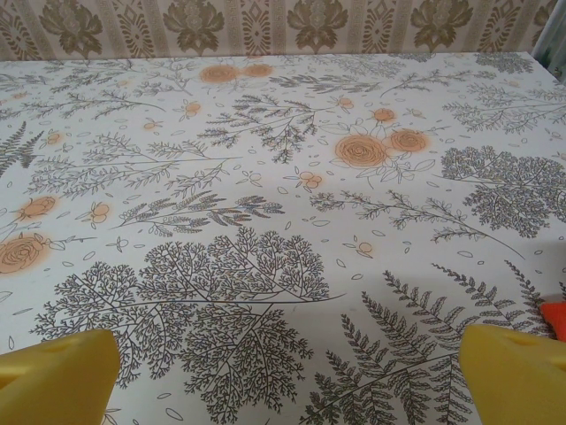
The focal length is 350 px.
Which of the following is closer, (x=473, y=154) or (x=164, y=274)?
(x=164, y=274)

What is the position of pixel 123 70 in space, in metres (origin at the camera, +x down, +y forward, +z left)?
(-0.151, 0.364, 0.173)

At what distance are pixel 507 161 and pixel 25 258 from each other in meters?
0.335

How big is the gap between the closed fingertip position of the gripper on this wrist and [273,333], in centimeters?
8.4

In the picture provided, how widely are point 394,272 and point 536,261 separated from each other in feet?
0.277

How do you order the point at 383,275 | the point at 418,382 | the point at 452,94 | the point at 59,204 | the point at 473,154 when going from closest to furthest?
the point at 418,382 < the point at 383,275 < the point at 59,204 < the point at 473,154 < the point at 452,94

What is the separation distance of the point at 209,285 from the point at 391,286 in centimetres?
10.1

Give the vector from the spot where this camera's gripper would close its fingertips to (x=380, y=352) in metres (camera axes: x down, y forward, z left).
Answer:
(0.032, 0.073, -0.045)

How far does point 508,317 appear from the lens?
0.177 meters

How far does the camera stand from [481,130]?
285mm

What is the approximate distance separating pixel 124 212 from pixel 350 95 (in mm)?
223

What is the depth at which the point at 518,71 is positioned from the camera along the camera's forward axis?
0.352 meters

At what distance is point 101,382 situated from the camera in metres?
0.087

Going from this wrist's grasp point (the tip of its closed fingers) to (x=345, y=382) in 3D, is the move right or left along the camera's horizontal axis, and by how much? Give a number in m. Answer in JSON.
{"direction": "right", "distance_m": 0.026}

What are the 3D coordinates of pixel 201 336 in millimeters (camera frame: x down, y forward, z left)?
(62, 172, 42)

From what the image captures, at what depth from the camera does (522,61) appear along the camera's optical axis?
0.365 meters

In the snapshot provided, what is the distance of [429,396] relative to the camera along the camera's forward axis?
0.153 m

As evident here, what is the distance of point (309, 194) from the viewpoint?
0.238 meters

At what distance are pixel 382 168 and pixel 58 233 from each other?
0.736 feet

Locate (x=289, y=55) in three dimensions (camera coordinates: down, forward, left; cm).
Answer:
(-17.4, 38.1, -0.4)

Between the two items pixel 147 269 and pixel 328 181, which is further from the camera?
pixel 328 181

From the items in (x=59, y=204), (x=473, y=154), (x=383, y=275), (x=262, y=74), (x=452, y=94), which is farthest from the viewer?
(x=262, y=74)

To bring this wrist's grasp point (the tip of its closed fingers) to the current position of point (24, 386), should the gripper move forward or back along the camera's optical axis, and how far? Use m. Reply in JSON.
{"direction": "back", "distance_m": 0.029}

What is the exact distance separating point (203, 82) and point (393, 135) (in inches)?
7.56

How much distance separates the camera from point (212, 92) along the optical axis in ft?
1.087

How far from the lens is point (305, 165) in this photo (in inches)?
10.18

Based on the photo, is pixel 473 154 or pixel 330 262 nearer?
pixel 330 262
